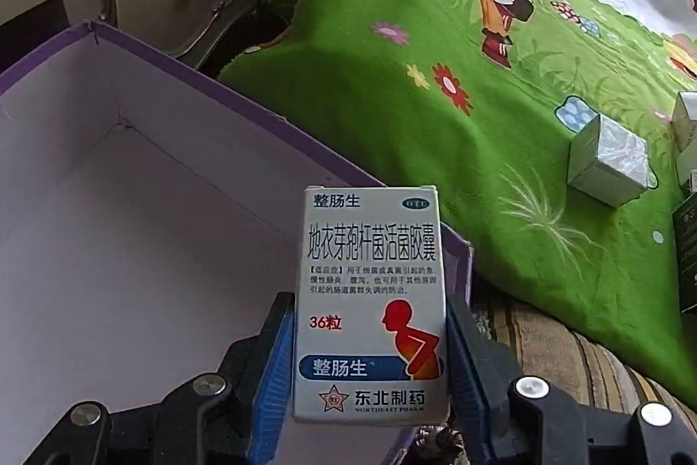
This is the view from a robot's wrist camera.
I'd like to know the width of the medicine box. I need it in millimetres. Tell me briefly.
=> The breadth of the medicine box is about 39 millimeters.
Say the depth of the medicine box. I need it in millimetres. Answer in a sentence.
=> As far as I can tell, the medicine box is 109 millimeters from the camera.
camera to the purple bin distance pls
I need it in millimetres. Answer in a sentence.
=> The purple bin has a depth from the camera of 261 millimeters.
